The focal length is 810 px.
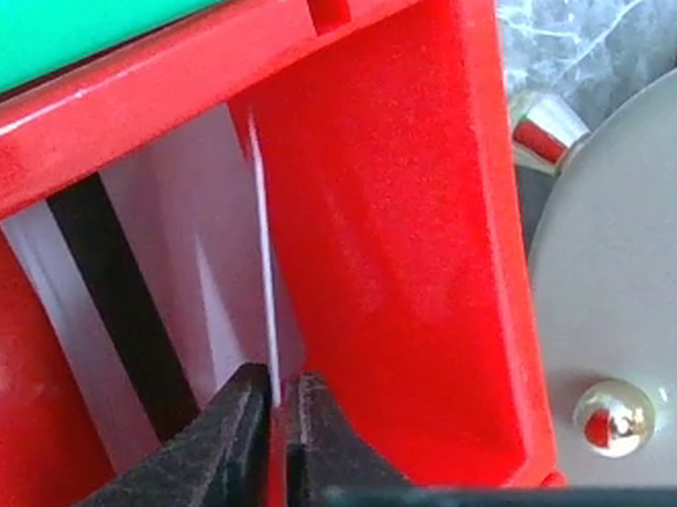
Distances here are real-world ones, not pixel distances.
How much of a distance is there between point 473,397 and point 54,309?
90 millimetres

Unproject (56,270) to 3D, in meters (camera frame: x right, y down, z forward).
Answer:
(-0.059, 0.004, 0.166)

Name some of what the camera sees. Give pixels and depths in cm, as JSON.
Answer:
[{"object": "red bin", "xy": [408, 207], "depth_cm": 15.4}, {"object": "credit card", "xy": [205, 207], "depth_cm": 18.7}, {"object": "drawer knobs", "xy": [612, 416], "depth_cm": 23.5}]

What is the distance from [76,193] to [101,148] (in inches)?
3.20

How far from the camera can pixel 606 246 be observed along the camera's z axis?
230mm

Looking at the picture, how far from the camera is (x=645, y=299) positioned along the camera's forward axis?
226mm

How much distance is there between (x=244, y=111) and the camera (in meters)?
0.179

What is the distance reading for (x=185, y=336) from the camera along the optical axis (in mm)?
191

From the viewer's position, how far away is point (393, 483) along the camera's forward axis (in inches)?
3.46

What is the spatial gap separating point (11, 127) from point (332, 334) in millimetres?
125

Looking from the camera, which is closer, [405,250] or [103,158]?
[103,158]

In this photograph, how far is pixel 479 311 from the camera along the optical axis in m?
0.155

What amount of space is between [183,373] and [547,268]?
119 mm

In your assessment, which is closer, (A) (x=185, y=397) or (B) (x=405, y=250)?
(B) (x=405, y=250)

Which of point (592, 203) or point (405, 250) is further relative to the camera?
point (592, 203)

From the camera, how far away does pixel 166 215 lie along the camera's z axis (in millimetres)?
181

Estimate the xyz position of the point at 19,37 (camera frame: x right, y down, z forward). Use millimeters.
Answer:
(-33, -22, 82)

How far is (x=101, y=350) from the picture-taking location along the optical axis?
17.7 centimetres
